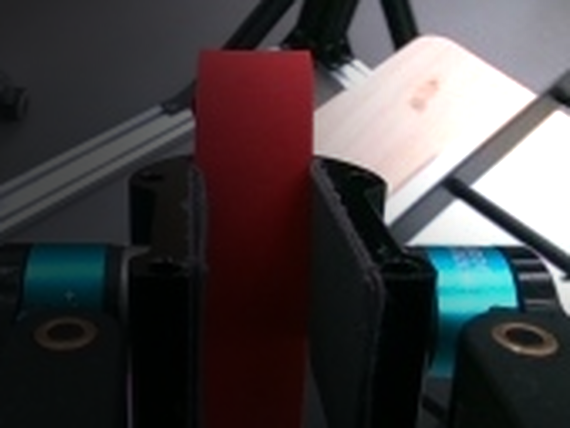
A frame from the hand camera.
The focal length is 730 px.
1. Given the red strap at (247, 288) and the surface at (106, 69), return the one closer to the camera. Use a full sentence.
In this photo, of the red strap at (247, 288) and the surface at (106, 69), the one closer to the camera is the red strap at (247, 288).
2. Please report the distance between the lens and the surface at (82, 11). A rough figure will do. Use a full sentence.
Measured from the camera, the surface at (82, 11) is 146 cm away.
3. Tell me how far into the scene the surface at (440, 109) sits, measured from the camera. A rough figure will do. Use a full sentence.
Along the camera's viewing axis, the surface at (440, 109) is 56 cm out.
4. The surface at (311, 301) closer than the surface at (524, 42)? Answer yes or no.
yes
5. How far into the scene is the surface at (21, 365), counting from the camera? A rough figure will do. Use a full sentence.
The distance between the camera and the surface at (21, 365) comes out to 6 cm.
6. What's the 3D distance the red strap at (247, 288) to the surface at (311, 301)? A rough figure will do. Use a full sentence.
The distance of the red strap at (247, 288) from the surface at (311, 301) is about 1 cm.
